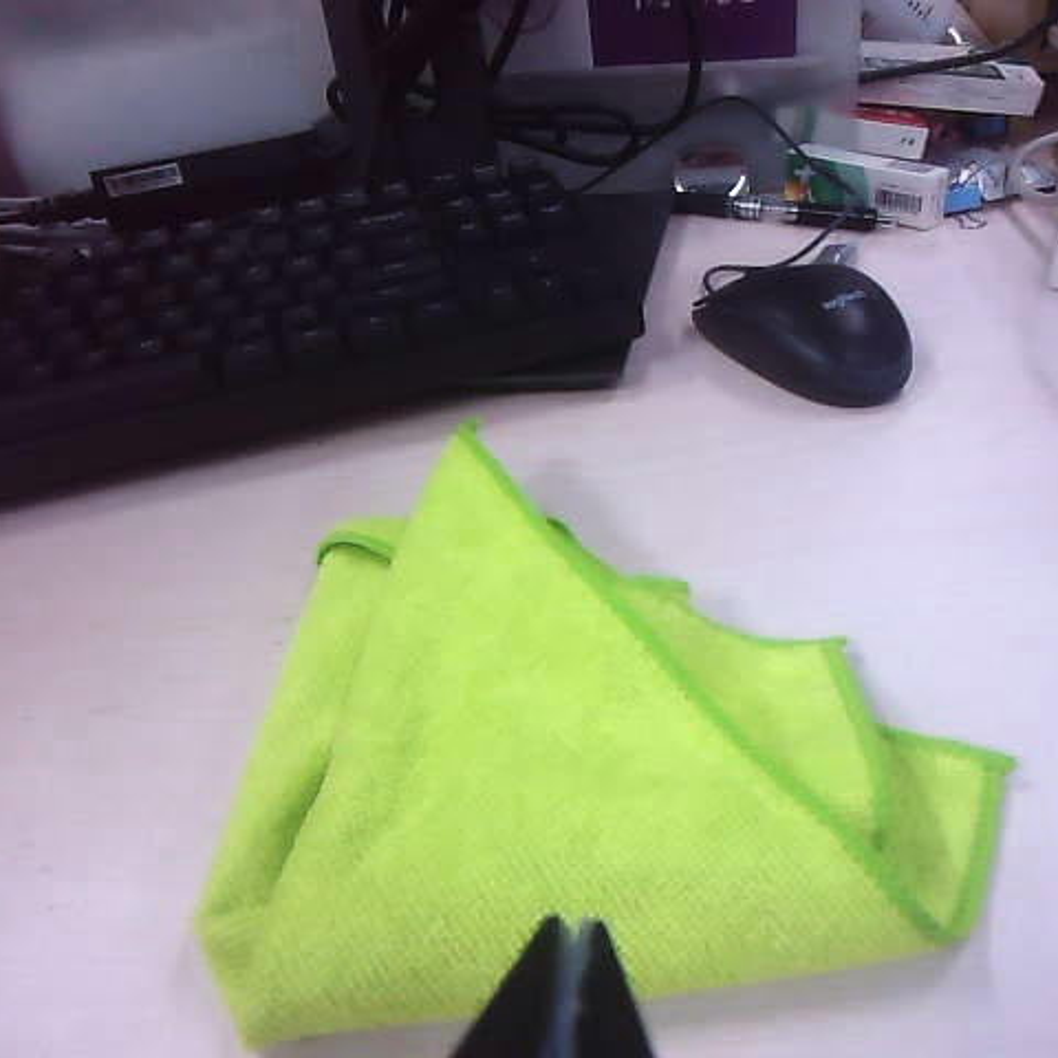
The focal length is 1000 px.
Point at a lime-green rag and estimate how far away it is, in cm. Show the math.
Position in the image: (512, 737)
Endpoints: (271, 704), (950, 938)
Span in pixels = √((950 - 271)² + (938 - 704)²) = 718 px
Real span ≈ 18.4 cm
Depth = focal length · real span / span in pixels = 1000 · 18.4 / 718 = 25.6 cm
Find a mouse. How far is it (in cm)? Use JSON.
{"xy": [816, 329], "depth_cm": 39.8}
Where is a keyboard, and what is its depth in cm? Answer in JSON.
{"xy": [175, 342], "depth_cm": 39.0}
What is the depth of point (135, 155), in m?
0.590
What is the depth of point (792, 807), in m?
0.213
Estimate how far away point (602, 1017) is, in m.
0.084
